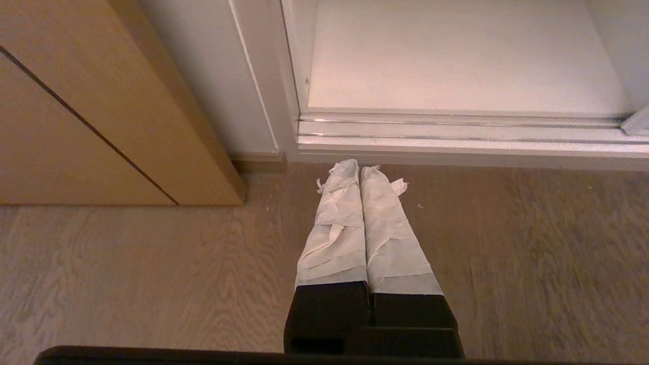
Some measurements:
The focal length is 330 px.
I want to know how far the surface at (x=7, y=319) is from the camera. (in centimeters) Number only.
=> 68.8
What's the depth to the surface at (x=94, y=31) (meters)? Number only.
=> 0.335
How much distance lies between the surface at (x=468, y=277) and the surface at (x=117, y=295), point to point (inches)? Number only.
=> 29.3
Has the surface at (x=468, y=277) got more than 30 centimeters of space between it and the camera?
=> Yes
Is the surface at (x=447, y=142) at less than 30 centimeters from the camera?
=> No
